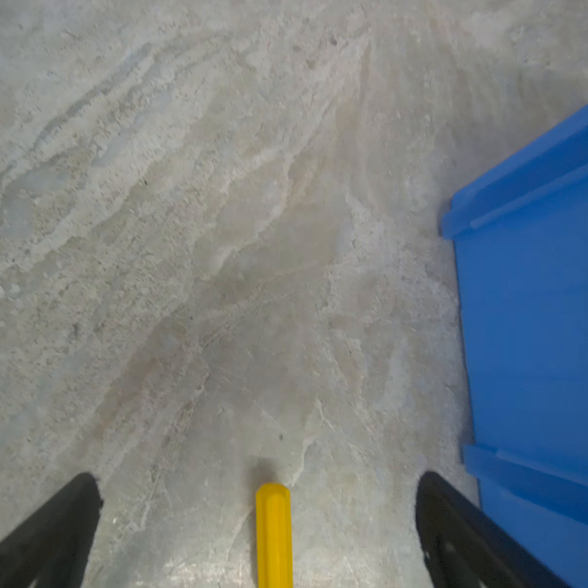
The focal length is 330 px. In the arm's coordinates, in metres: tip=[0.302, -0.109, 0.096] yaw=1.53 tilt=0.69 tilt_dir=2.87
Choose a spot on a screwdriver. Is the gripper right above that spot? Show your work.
Screwdriver: pixel (273, 534)
Going straight down, the gripper lands at: (225, 435)
Offset right in the image ≈ 0.023 m
Offset up in the image ≈ -0.041 m
Image right, in the arm's axes = (cos(yaw), sin(yaw)) = (cos(1.53), sin(1.53)) = (0.041, 0.999)
Image up, in the arm's axes = (-sin(yaw), cos(yaw)) = (-0.999, 0.041)
Move = offset right × image right + offset up × image up = 0.023 × (0.041, 0.999) + (-0.041) × (-0.999, 0.041) = (0.042, 0.021) m
Target = tip + move = (0.302, -0.109) + (0.042, 0.021) = (0.344, -0.088) m
Distance to move = √(0.042² + 0.021²) = 0.047 m
Lined up (within 0.02 m)? 0.047 ≥ 0.02, so no
